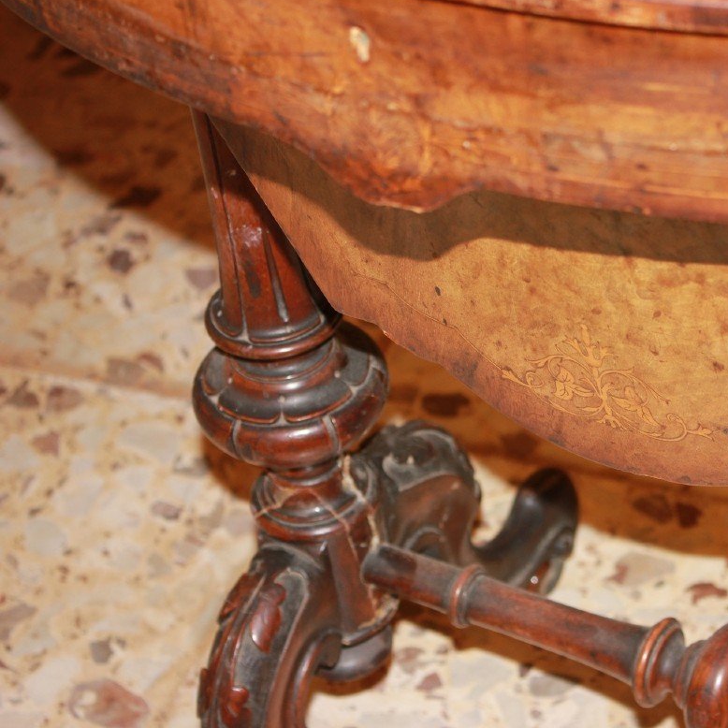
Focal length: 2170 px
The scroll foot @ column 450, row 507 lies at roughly 1.2 m from the camera.
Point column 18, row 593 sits 1.3 m from the camera.
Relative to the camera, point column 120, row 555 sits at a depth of 1.3 m.
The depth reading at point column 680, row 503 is 1.3 m.
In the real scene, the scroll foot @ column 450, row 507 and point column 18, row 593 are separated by 0.3 m, point to point.
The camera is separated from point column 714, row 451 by 0.9 m.
